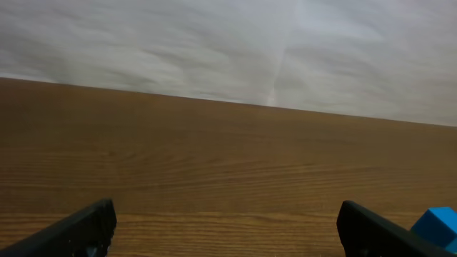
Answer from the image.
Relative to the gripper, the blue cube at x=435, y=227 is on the right.
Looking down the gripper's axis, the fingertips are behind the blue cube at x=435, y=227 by 8 cm.
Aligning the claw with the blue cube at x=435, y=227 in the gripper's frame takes 19 cm right and 10 cm down.
